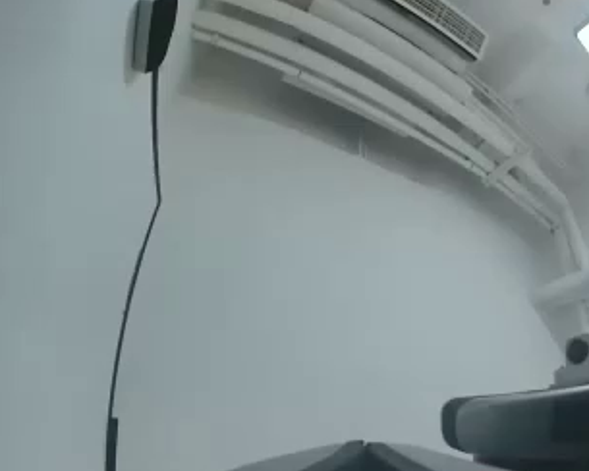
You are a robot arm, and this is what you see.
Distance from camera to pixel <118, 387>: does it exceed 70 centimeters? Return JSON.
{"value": true}

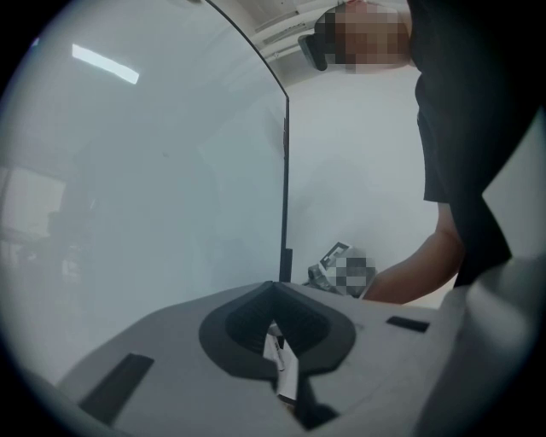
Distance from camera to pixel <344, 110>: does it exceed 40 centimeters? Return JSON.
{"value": true}

